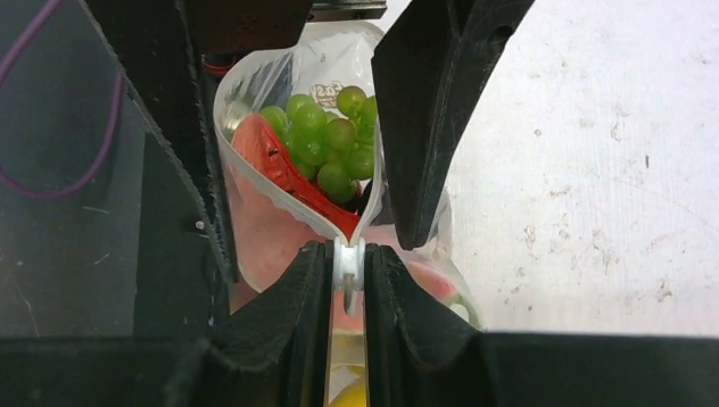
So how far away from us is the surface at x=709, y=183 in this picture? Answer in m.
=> 0.473 meters
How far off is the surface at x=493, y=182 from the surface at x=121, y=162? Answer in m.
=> 0.354 meters
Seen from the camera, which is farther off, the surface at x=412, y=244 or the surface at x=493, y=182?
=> the surface at x=493, y=182
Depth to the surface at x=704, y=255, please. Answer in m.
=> 0.464 meters
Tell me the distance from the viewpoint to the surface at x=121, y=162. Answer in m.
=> 0.466 meters
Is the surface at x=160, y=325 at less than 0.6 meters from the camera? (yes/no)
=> yes
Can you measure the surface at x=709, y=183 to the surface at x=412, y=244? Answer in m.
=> 0.439 meters
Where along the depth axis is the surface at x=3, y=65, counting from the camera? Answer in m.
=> 0.477 meters
